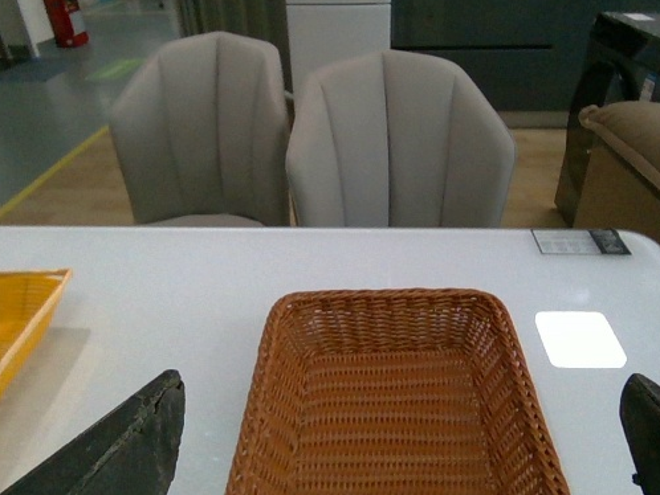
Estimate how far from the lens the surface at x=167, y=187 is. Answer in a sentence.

It's roughly 147.9 centimetres from the lens.

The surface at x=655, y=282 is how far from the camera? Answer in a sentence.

I'd estimate 69.8 centimetres.

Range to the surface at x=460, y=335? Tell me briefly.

56.5 centimetres.

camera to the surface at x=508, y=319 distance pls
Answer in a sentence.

That's 51.5 centimetres.

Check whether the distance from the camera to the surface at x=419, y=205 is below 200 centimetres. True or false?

True

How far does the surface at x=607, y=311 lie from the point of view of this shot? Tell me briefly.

64.5 centimetres from the camera.

